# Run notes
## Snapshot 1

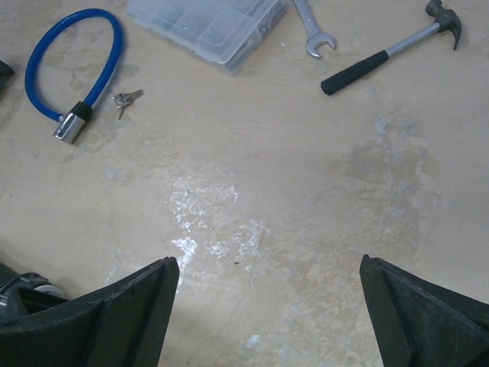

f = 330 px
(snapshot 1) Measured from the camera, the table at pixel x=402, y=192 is 31.7 cm away.
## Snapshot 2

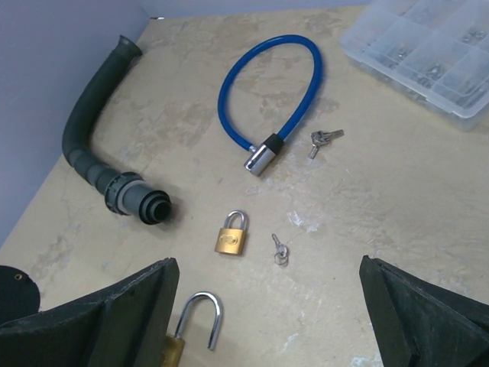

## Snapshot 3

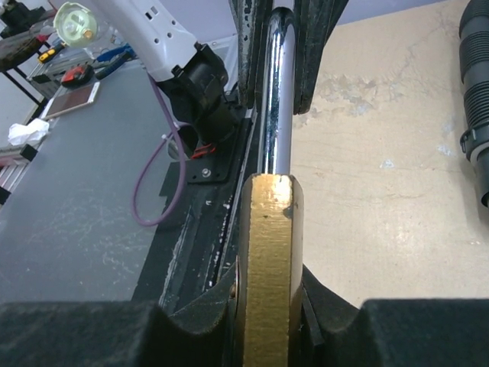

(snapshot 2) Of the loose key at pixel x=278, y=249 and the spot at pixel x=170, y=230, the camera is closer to the loose key at pixel x=278, y=249.
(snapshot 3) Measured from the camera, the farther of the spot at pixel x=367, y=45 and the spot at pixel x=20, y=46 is the spot at pixel x=20, y=46.
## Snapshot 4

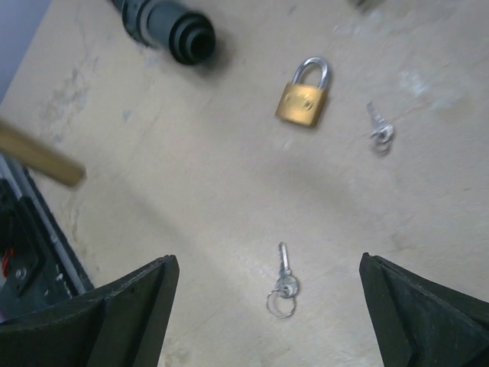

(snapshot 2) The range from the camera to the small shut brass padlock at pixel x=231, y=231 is 42.4 cm.
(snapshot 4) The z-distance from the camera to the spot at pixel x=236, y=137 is 31.9 cm.
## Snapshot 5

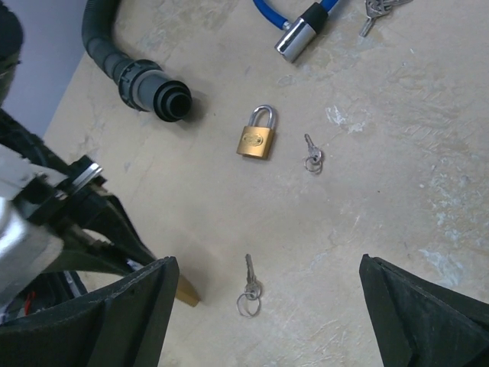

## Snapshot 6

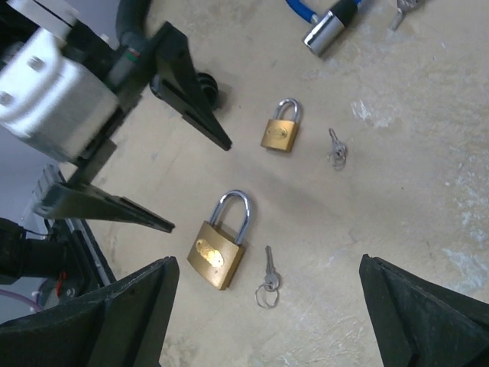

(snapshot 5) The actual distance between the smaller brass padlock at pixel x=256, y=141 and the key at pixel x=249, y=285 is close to 14.5 cm.
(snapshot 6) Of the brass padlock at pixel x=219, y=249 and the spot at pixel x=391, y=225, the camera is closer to the spot at pixel x=391, y=225.
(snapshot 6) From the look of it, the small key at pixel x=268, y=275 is 32.1 cm from the camera.
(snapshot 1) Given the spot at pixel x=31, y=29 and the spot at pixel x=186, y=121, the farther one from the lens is the spot at pixel x=31, y=29.
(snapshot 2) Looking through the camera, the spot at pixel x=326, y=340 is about 31.9 cm away.
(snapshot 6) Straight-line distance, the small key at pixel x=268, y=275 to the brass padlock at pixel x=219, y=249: 6.4 cm.
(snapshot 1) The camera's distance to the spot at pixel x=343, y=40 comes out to 40.1 cm.
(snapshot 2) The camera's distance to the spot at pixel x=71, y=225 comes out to 64.0 cm.
